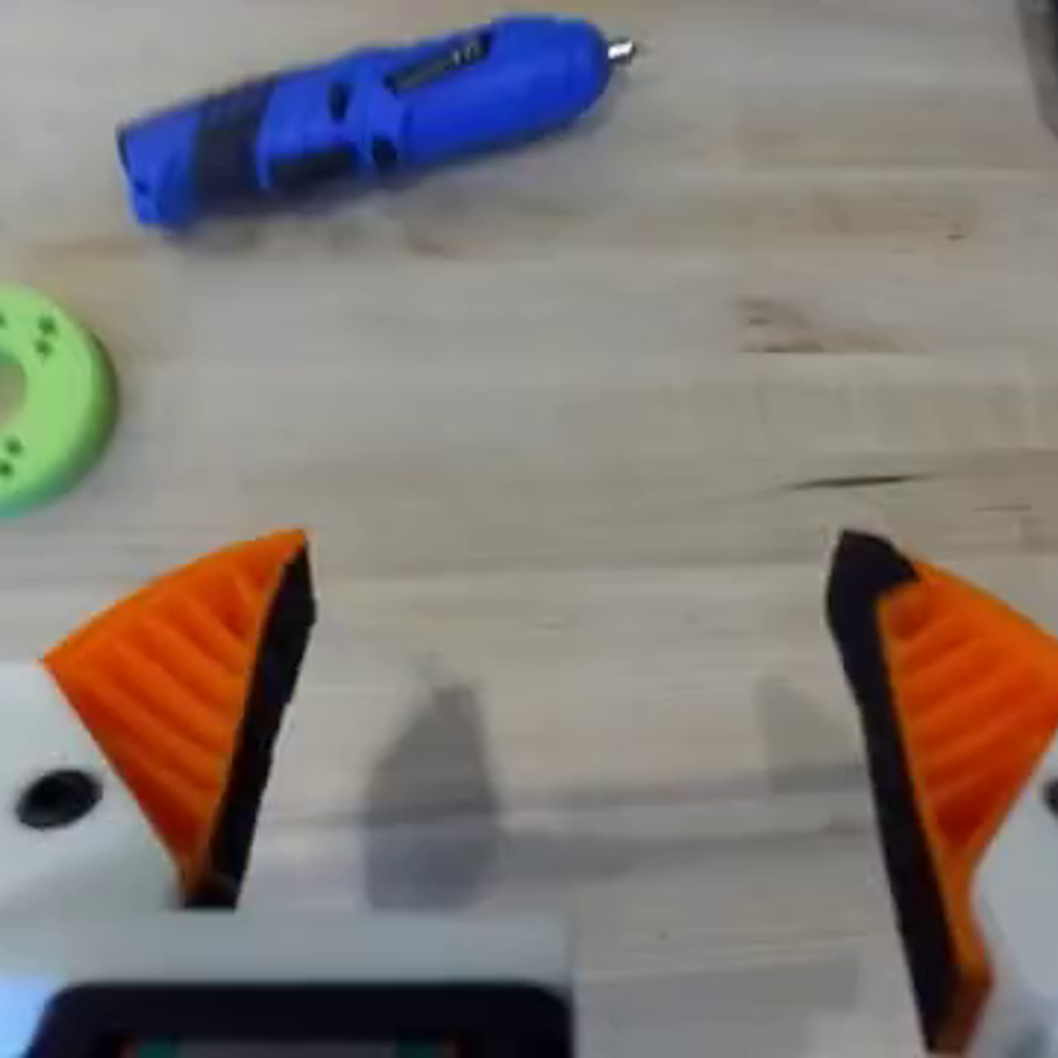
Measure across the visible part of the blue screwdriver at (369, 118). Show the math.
Actual size ≈ 22.1 cm
Endpoints: (127, 185), (629, 48)
Apparent size = sqrt((629 - 127)^2 + (185 - 48)^2) = 520 px
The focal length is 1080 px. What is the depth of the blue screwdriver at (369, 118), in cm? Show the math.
Distance = focal length * actual size / apparent size = 1080 * 22.1 / 520 = 45.9 cm
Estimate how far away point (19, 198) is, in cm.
44.0
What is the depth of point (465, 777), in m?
0.39
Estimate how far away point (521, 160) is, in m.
0.47
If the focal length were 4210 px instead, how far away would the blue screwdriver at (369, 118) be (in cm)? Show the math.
Distance = focal length * actual size / apparent size = 4210 * 22.1 / 520 = 178.9 cm
